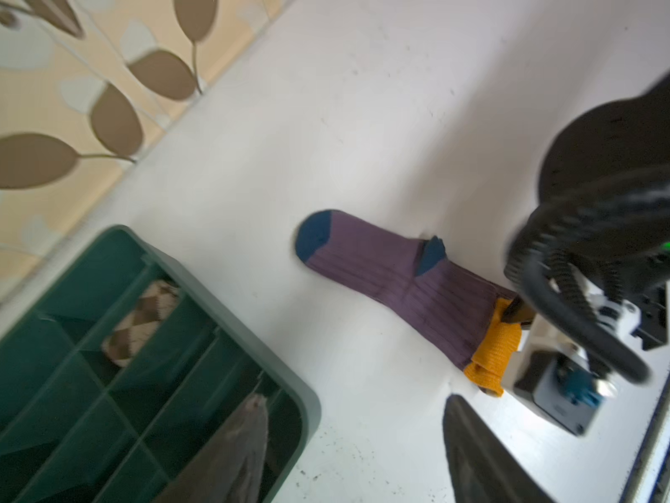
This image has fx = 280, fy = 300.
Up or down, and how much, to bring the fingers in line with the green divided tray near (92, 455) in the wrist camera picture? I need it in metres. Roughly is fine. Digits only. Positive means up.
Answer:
-0.22
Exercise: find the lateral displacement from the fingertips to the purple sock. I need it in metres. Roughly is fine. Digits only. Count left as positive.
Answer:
-0.06
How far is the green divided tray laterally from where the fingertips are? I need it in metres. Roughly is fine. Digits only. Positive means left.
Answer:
+0.27
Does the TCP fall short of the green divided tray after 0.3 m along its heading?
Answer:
no
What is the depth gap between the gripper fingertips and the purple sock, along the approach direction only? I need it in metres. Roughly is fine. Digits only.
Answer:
0.22
